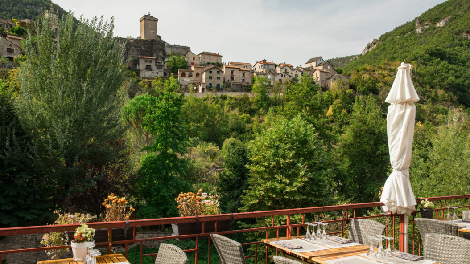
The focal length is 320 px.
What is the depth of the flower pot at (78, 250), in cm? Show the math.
Edges: (75, 239), (79, 261)
Physical span ≈ 16.9 cm
Apparent span = √((79 - 75)² + (261 - 239)²) = 22 px
Distance = focal length · physical span / apparent span = 320 · 16.9 / 22 = 245.8 cm
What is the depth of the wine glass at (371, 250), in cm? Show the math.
Edges: (371, 236), (371, 258)
Physical span ≈ 20.6 cm
Apparent span = 258 - 236 = 22 px
Distance = focal length · physical span / apparent span = 320 · 20.6 / 22 = 299.6 cm
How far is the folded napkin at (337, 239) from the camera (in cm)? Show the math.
Edges: (326, 236), (352, 242)
Physical span ≈ 28.8 cm
Apparent span = √((352 - 326)² + (242 - 236)²) = 27 px
Distance = focal length · physical span / apparent span = 320 · 28.8 / 27 = 341.3 cm
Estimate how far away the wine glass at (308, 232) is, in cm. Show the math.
Edges: (307, 222), (308, 240)
Physical span ≈ 19.3 cm
Apparent span = √((308 - 307)² + (240 - 222)²) = 18 px
Distance = focal length · physical span / apparent span = 320 · 19.3 / 18 = 343.1 cm
